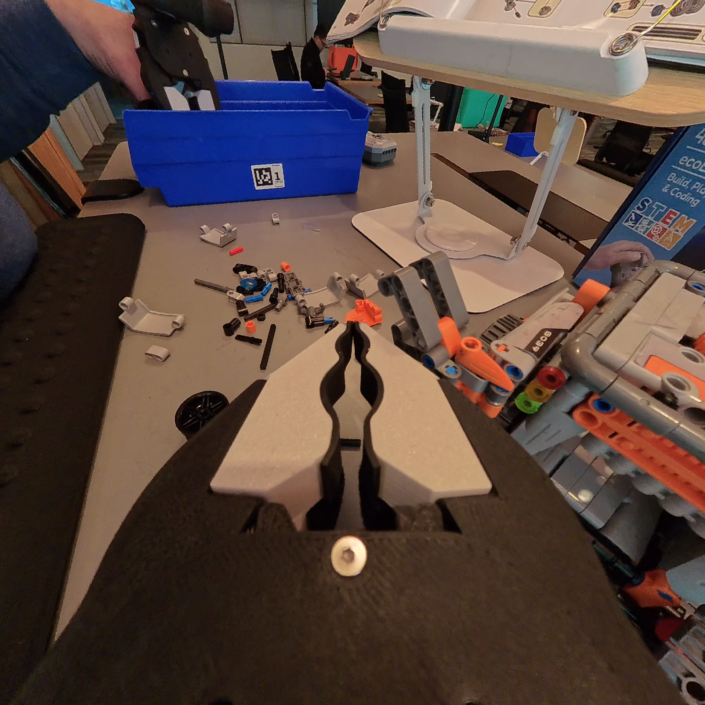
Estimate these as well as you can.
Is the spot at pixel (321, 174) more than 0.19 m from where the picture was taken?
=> yes
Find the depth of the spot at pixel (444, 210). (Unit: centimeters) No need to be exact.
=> 42 cm
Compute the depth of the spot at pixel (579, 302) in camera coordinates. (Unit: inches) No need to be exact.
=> 5 in
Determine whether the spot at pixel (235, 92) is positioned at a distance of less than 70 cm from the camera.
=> yes
